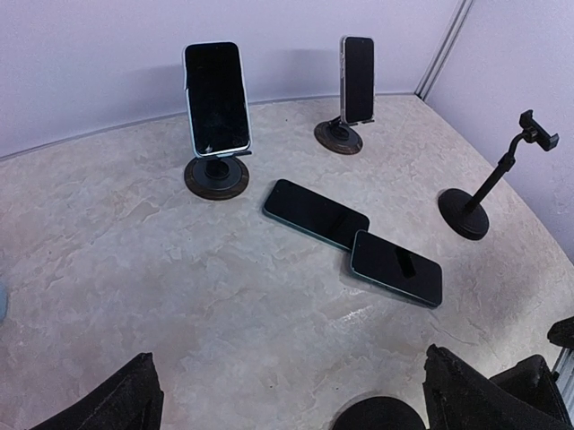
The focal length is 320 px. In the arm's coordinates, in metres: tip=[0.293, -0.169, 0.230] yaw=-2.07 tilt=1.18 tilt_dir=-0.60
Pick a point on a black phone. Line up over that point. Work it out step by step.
Black phone: pixel (293, 205)
Going straight down, the gripper lands at: (238, 418)
Gap right in the picture: about 0.056 m
Gap up in the picture: about 0.271 m
Picture right, in the arm's axes = (cos(yaw), sin(yaw)) = (cos(-2.07), sin(-2.07)) = (-0.479, -0.878)
Picture up, in the arm's axes = (-sin(yaw), cos(yaw)) = (0.878, -0.479)
Move = gap right * picture right + gap up * picture up = 0.056 * (-0.479, -0.878) + 0.271 * (0.878, -0.479) = (0.211, -0.179) m
New position = tip + move = (0.293, -0.169) + (0.211, -0.179) = (0.504, -0.348) m
Length of the move = sqrt(0.211^2 + (-0.179)^2) = 0.277 m
Lined up before the move (within 0.02 m)? 0.277 >= 0.02, so no
